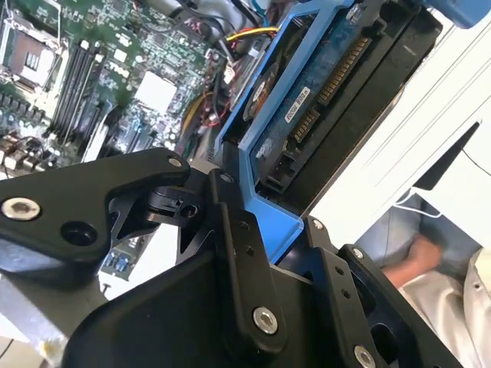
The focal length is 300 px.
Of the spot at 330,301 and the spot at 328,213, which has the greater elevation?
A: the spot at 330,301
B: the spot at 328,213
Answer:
A
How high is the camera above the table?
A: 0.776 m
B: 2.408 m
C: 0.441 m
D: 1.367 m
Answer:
C
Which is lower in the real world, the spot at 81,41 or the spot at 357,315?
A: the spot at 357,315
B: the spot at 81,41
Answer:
B
